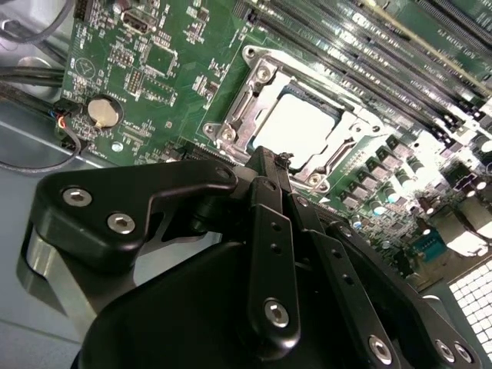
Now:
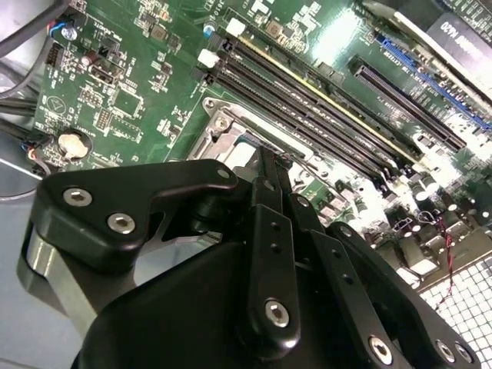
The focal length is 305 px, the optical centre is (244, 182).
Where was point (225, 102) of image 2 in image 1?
[267, 50]
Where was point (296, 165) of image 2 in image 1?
[345, 120]
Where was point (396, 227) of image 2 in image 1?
[457, 185]
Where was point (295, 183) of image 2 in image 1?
[344, 141]
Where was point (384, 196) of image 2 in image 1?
[447, 147]
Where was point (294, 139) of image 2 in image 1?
[342, 88]
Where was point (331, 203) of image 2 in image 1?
[383, 162]
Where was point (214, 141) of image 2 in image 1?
[255, 96]
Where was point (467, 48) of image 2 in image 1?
out of view
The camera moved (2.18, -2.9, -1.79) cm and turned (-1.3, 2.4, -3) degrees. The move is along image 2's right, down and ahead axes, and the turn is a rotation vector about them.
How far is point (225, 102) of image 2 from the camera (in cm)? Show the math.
Same point in image 1: (267, 50)
Lens distortion: small
Without the rotation = (267, 50) rotated by (1.3, -2.4, 3) degrees = (261, 43)
Disparity in y = 43 - 102 = -59 px
Pixels from centre = 43 - 182 = -139 px
Depth = (focal length * move down - pixels from centre * move ahead) / disparity = (305 * (-2.9) - (-139) * (-1.79)) / (-59) = (-884.5 - 248.81) / (-59) = -1133.31 / (-59) = 19.2 cm
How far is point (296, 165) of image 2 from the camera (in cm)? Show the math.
Same point in image 1: (345, 120)
Lens distortion: small
Without the rotation = (345, 120) rotated by (1.3, -2.4, 3) degrees = (335, 119)
Disparity in y = 119 - 165 = -46 px
Pixels from centre = 119 - 182 = -63 px
Depth = (focal length * move down - pixels from centre * move ahead) / disparity = (305 * (-2.9) - (-63) * (-1.79)) / (-46) = (-884.5 - 112.77) / (-46) = -997.27 / (-46) = 21.7 cm
